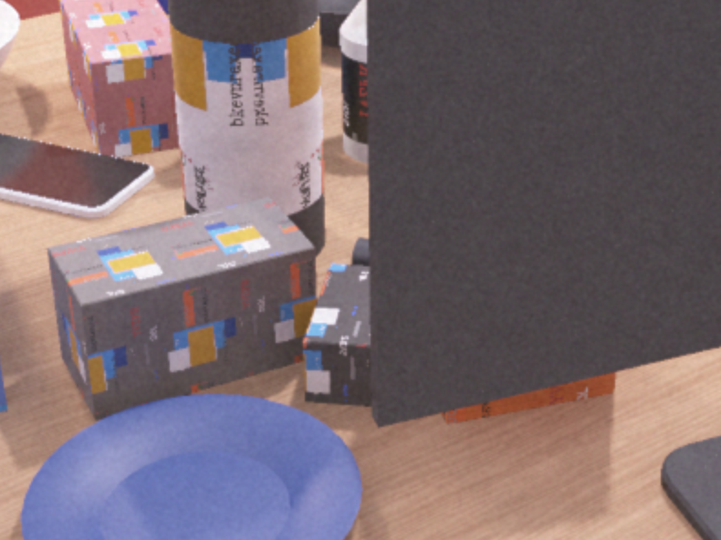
Input: What depth does the camera see the point at 497,498 at?
Output: It's 72.5 cm away.
Input: Could you estimate how far the phone located at 57,176 is from the camera?
Output: About 101.1 cm from the camera.
Input: Any idea how far the phone located at 57,176 is from the plate located at 190,504?
Output: It's about 36.1 cm.
Input: Need depth of the plate located at 190,504 from the camera.
Output: It's roughly 72.2 cm from the lens.
Input: For the point at 97,453 and the point at 141,10, whose distance to the camera is larger?
Output: Farther: the point at 141,10
Input: Compute the depth of the box located at 183,303 in camera coordinates.
Output: 77.5 cm, roughly.
Input: Which of these two is further from the camera: the point at 504,221, the point at 298,488?
Output: It would be the point at 298,488.
